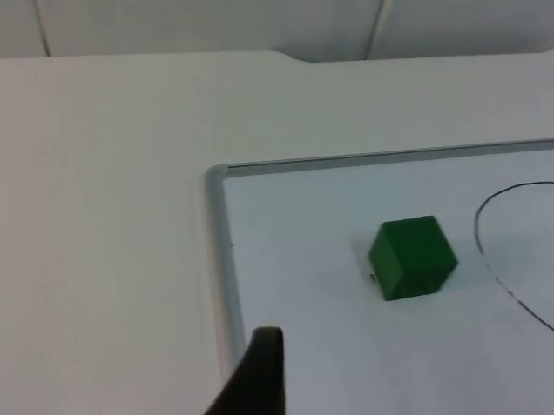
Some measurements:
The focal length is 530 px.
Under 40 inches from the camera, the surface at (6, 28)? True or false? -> true
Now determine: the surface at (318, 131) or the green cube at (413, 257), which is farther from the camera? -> the surface at (318, 131)
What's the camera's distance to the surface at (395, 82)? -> 26.1 inches
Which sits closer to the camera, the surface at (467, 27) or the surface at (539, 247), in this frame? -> the surface at (539, 247)
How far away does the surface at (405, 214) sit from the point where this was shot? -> 20.5 inches
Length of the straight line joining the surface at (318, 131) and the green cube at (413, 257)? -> 8.6 inches
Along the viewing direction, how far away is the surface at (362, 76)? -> 26.1 inches
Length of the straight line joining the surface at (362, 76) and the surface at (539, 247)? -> 11.4 inches
